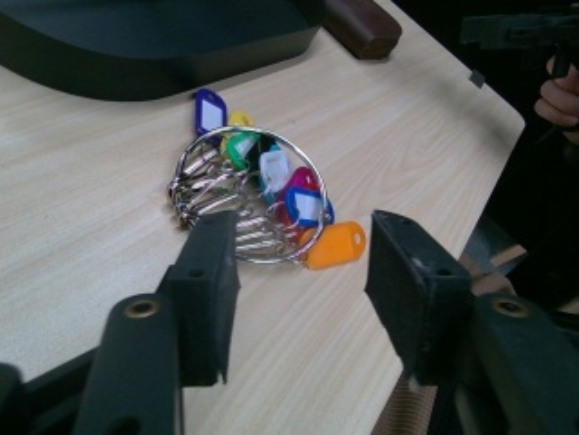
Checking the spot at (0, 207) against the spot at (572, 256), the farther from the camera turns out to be the spot at (572, 256).
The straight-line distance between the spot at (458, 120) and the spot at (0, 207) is 41.7 centimeters.
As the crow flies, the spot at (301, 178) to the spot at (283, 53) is 13.6 centimeters.
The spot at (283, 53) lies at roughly 31.1 centimeters from the camera.
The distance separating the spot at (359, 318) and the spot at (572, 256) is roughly 38.2 centimeters.
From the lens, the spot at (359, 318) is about 21.0 centimeters away.
